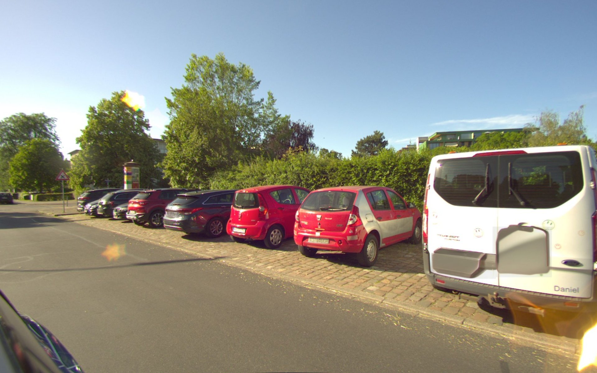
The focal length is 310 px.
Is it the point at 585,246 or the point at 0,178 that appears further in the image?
the point at 0,178

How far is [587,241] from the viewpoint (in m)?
2.97

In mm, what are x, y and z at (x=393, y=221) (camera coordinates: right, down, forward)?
(2117, 735, 6597)

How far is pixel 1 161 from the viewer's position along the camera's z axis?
7589 centimetres

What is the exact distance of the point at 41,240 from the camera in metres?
10.4

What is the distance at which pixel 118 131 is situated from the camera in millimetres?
48814

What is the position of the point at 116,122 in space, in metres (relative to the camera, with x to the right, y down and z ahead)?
(-28.83, -9.94, 50.37)

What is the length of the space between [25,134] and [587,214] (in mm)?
104310

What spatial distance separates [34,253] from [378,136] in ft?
200

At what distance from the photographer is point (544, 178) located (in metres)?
3.29

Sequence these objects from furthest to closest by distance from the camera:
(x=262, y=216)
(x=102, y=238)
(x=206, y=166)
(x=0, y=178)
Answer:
(x=0, y=178) → (x=206, y=166) → (x=102, y=238) → (x=262, y=216)

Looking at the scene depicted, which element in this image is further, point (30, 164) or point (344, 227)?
point (30, 164)

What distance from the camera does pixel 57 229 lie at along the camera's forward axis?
13250mm

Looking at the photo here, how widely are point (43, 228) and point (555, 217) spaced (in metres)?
17.4

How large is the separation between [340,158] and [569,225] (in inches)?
405

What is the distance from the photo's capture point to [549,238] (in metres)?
3.13

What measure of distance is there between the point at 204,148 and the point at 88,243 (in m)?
12.2

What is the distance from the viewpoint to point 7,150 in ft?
256

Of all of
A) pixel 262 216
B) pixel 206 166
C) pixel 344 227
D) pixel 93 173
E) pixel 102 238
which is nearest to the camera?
pixel 344 227

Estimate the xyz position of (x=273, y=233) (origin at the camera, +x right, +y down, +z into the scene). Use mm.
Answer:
(-516, 1173, 7812)

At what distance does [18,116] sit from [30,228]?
293ft

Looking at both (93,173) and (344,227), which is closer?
(344,227)

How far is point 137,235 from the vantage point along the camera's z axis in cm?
1122
